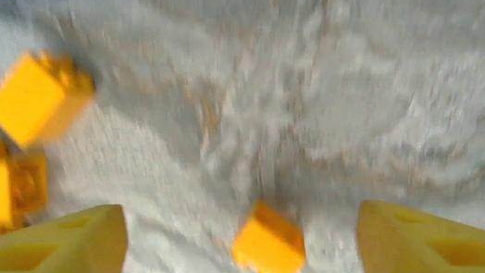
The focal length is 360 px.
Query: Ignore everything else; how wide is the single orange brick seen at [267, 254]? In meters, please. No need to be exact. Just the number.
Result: 0.03
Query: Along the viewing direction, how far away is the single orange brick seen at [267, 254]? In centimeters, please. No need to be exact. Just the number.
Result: 17
